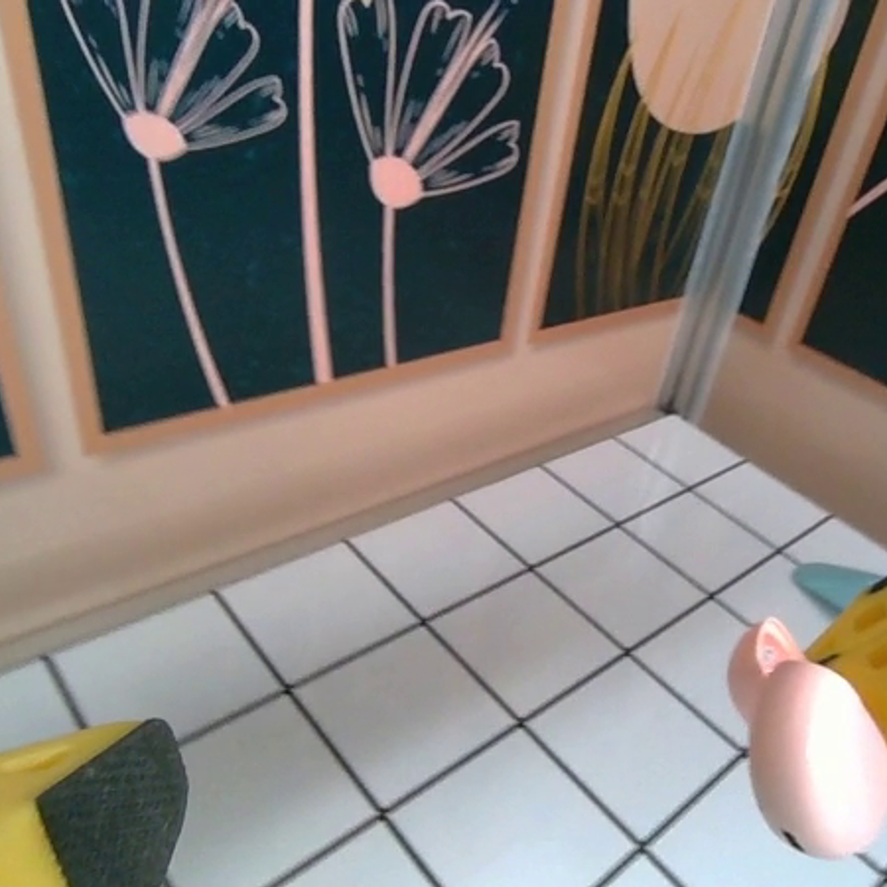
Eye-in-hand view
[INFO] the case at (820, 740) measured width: 1.2 inches
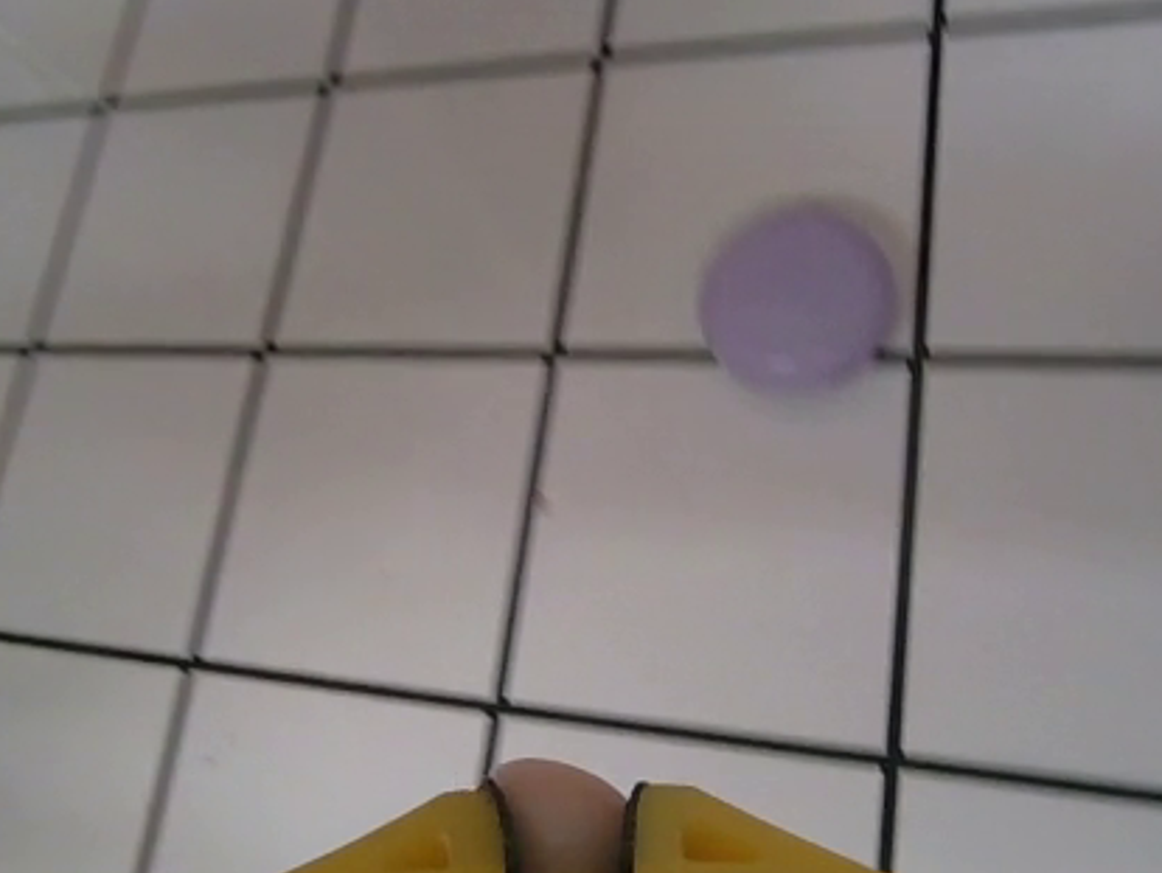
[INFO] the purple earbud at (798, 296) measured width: 2.0 inches
